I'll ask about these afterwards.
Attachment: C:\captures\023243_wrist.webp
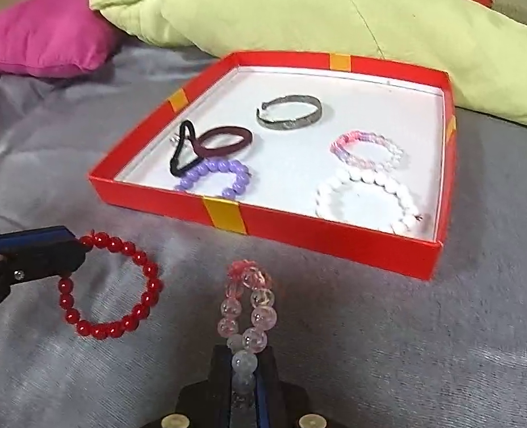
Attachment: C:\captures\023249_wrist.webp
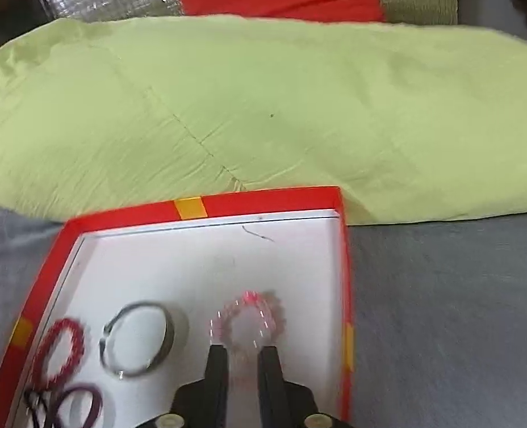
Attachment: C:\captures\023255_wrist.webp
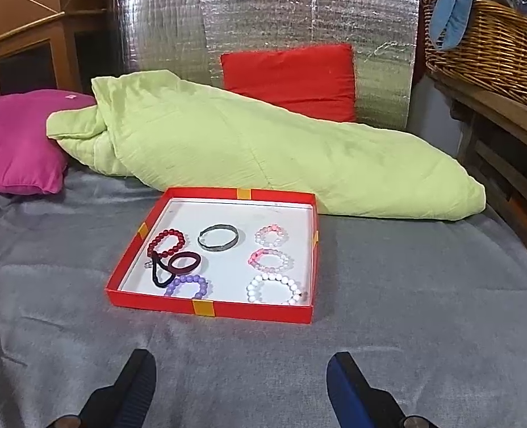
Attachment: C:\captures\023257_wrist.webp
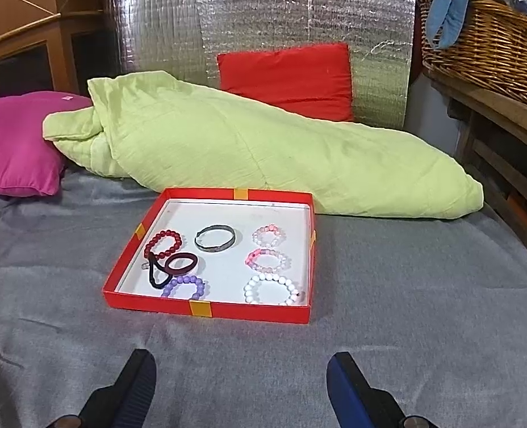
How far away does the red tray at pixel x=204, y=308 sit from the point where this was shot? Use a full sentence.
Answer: The red tray at pixel x=204, y=308 has a depth from the camera of 400 mm.
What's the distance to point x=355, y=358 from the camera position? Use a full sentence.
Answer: As far as I can tell, point x=355, y=358 is 354 mm from the camera.
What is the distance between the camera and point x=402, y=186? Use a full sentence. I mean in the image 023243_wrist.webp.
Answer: The estimated depth of point x=402, y=186 from the camera is 222 mm.
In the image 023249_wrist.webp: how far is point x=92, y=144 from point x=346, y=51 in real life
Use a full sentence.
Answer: In the real scene, point x=346, y=51 and point x=92, y=144 are separated by 221 mm, point to point.
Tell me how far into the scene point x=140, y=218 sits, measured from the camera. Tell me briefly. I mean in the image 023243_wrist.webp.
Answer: The z-distance from the camera to point x=140, y=218 is 256 mm.
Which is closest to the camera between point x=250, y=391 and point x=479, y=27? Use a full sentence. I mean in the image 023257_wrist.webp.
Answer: Of point x=479, y=27 and point x=250, y=391, the one nearer the lens is point x=250, y=391.
